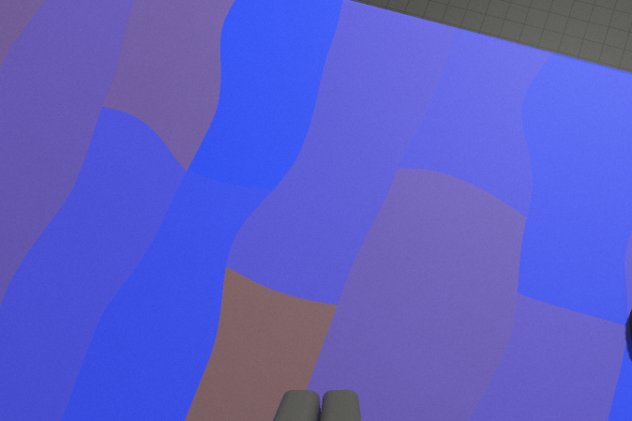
Is the gap between the fingertips and the spot at [159, 278] smaller than 20 cm? Reply YES or NO.
=> YES
